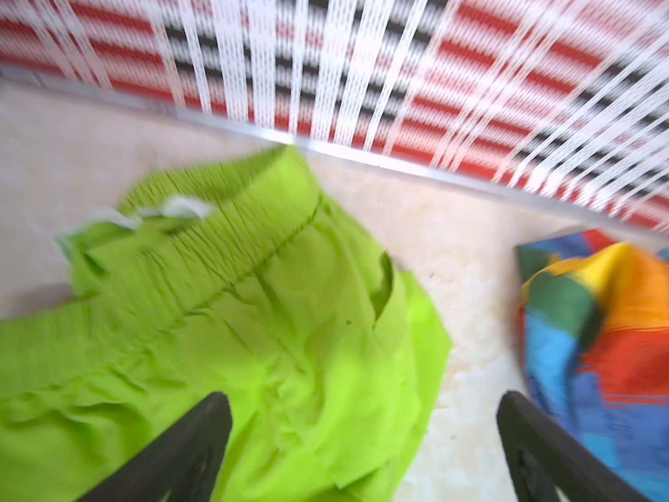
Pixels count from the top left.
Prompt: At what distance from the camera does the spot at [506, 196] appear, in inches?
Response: 15.8

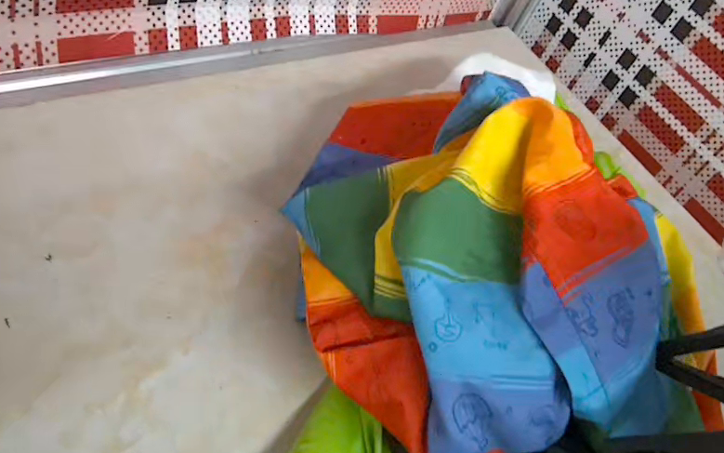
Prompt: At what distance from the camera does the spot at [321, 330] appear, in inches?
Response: 15.2

